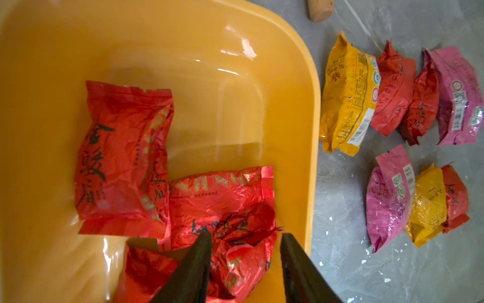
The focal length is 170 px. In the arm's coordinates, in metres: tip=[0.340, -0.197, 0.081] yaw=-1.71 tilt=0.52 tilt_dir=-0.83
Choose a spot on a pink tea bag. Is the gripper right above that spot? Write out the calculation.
Pink tea bag: pixel (390, 191)
Where the gripper would land: (225, 211)
Offset right in the picture ≈ 0.199 m
Offset up in the picture ≈ -0.007 m (measured parallel to the ground, though from here the point appears above the landing spot)
Picture right, in the arm's axes = (cos(yaw), sin(yaw)) = (cos(-1.71), sin(-1.71)) = (-0.139, -0.990)
Picture up, in the arm's axes = (-sin(yaw), cos(yaw)) = (0.990, -0.139)
Move = offset right × picture right + offset up × picture up = 0.199 × (-0.139, -0.990) + (-0.007) × (0.990, -0.139) = (-0.035, -0.196) m
Target = tip + move = (0.340, -0.197) + (-0.035, -0.196) = (0.305, -0.393) m
Length of the move = √((-0.035)² + (-0.196)²) = 0.199 m
Lined up (within 0.02 m)? 0.199 ≥ 0.02, so no
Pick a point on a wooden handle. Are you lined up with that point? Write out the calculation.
Wooden handle: pixel (318, 15)
Where the gripper would land: (225, 211)
Offset right in the picture ≈ 0.105 m
Offset up in the picture ≈ 0.169 m
Picture right, in the arm's axes = (cos(yaw), sin(yaw)) = (cos(-1.71), sin(-1.71)) = (-0.139, -0.990)
Picture up, in the arm's axes = (-sin(yaw), cos(yaw)) = (0.990, -0.139)
Move = offset right × picture right + offset up × picture up = 0.105 × (-0.139, -0.990) + 0.169 × (0.990, -0.139) = (0.153, -0.127) m
Target = tip + move = (0.340, -0.197) + (0.153, -0.127) = (0.493, -0.324) m
Length of the move = √(0.153² + (-0.127)²) = 0.199 m
Lined up (within 0.02 m)? 0.199 ≥ 0.02, so no
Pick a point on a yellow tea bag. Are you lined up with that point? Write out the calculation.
Yellow tea bag: pixel (353, 79)
Where the gripper would land: (225, 211)
Offset right in the picture ≈ 0.126 m
Offset up in the picture ≈ 0.104 m
Picture right, in the arm's axes = (cos(yaw), sin(yaw)) = (cos(-1.71), sin(-1.71)) = (-0.139, -0.990)
Picture up, in the arm's axes = (-sin(yaw), cos(yaw)) = (0.990, -0.139)
Move = offset right × picture right + offset up × picture up = 0.126 × (-0.139, -0.990) + 0.104 × (0.990, -0.139) = (0.085, -0.139) m
Target = tip + move = (0.340, -0.197) + (0.085, -0.139) = (0.425, -0.336) m
Length of the move = √(0.085² + (-0.139)²) = 0.163 m
Lined up (within 0.02 m)? 0.163 ≥ 0.02, so no
